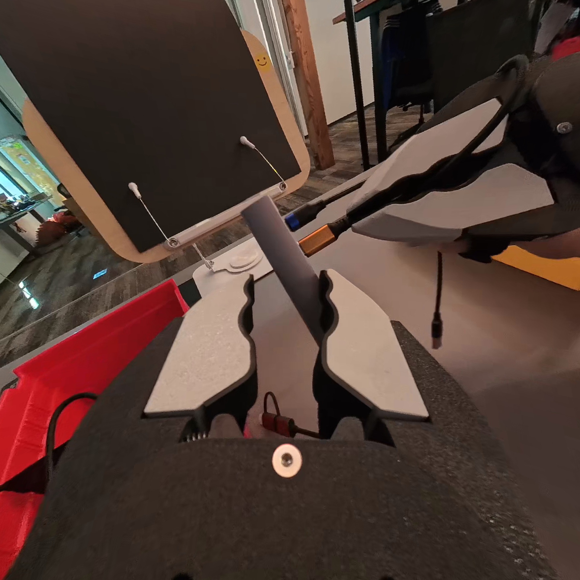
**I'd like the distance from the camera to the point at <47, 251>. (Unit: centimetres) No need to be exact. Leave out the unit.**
443

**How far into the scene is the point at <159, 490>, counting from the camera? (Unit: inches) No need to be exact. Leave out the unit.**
2

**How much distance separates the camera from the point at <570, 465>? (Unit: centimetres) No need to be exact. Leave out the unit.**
18

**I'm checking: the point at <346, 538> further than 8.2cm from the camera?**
no

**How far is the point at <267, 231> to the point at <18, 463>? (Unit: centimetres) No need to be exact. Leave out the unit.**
34

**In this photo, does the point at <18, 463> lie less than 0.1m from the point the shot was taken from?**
no

